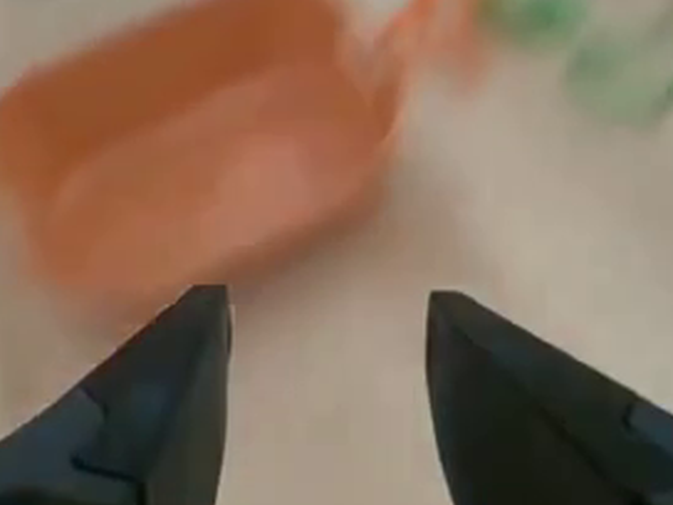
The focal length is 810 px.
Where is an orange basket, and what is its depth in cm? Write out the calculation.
Position in the image: (186, 149)
Opposite edges: (153, 18), (269, 262)
Size in pixels = √((269 − 153)² + (262 − 18)²) = 270 px
True size ≈ 11.0 cm
Depth = focal length × true size ÷ size in pixels = 810 × 11.0 ÷ 270 = 33.0 cm
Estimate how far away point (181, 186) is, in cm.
35.1
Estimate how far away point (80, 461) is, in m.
0.060
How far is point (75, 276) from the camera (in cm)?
33.4
